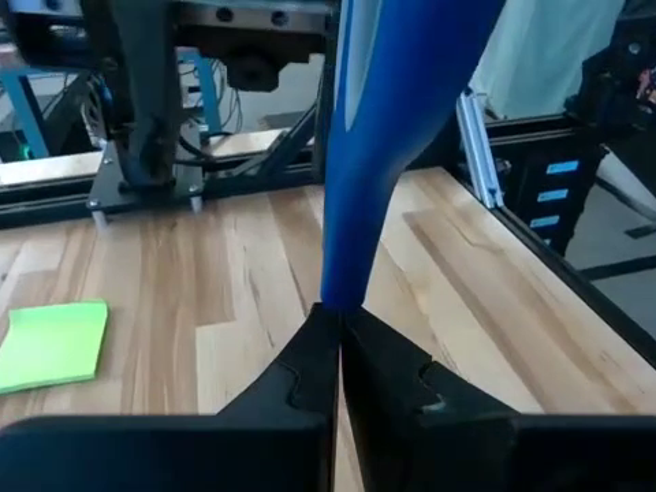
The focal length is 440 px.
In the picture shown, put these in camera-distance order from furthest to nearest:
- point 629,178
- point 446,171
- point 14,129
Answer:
point 629,178 > point 14,129 > point 446,171

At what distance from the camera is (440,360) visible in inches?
12.81

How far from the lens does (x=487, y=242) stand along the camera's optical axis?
0.441 m

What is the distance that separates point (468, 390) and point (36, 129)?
1.672 metres

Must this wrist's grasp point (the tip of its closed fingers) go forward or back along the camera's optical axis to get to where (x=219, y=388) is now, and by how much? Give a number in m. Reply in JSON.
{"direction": "forward", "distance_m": 0.196}

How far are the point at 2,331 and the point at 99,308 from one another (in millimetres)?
82

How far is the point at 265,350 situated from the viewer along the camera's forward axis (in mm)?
334

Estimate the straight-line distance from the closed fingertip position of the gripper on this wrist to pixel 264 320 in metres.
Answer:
0.259

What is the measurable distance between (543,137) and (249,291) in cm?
44.2

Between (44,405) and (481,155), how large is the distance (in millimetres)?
474

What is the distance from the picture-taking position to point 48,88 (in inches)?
58.41

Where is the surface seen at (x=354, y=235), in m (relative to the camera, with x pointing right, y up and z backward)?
(0.005, 0.002, -0.088)

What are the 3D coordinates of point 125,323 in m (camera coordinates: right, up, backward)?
(-0.168, -0.064, -0.357)

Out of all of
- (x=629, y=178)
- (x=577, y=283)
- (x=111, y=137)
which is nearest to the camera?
(x=577, y=283)

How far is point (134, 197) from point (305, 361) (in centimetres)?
46.4

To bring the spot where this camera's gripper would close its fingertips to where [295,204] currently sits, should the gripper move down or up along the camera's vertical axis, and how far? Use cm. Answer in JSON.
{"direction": "up", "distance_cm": 6.7}

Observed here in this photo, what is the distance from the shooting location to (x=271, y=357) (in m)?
0.329

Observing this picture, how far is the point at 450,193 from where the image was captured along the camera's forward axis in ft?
1.703

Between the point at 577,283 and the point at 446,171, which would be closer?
the point at 577,283

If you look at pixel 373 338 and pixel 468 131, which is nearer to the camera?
pixel 373 338

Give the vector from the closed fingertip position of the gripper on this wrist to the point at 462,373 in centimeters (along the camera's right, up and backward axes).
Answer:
(9.0, -7.0, -20.6)

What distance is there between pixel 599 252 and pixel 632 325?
161.9 cm

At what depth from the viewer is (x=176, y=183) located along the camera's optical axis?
0.498 meters

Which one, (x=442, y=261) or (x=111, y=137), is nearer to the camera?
(x=442, y=261)

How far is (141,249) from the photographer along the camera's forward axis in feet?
1.444

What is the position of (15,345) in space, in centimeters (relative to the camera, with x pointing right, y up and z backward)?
(-24.2, -7.7, -32.7)

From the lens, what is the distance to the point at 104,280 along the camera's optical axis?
401mm
